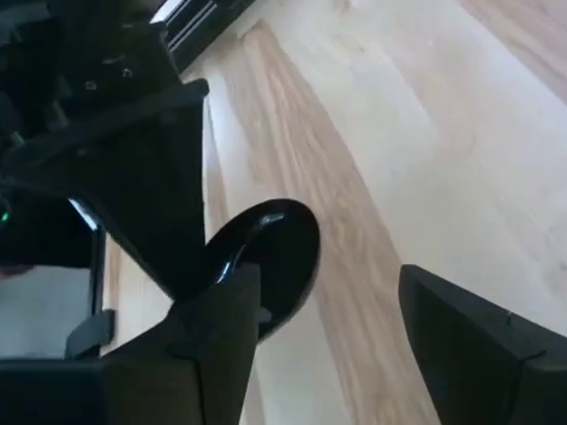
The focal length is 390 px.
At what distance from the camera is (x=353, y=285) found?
181 mm

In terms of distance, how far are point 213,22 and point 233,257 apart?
0.29m

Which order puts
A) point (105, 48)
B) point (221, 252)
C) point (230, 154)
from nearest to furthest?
1. point (105, 48)
2. point (221, 252)
3. point (230, 154)

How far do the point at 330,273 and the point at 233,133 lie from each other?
0.487ft

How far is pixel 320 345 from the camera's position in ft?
0.59

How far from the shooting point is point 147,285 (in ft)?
0.96

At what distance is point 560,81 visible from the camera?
154 mm

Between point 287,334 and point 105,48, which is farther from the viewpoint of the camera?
point 287,334

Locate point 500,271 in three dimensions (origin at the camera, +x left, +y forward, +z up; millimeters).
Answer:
(-82, 143, -23)

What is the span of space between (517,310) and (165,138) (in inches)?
5.39

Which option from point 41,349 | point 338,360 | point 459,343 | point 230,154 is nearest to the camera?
point 459,343

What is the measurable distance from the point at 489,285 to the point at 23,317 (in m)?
2.82

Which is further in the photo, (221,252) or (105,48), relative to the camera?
(221,252)

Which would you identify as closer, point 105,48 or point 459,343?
point 459,343

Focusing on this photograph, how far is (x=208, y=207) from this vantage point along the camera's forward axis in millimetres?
280

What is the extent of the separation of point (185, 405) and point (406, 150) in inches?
6.51

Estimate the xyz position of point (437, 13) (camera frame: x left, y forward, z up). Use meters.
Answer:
(-0.084, 0.208, 0.108)

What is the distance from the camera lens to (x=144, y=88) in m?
0.12

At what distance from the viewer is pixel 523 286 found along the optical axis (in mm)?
137

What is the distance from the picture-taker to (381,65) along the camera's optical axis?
22.1cm

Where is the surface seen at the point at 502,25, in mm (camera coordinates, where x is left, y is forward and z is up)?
(-104, 180, 89)

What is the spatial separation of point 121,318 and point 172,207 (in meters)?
0.20

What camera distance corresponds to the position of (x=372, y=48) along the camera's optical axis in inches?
9.06
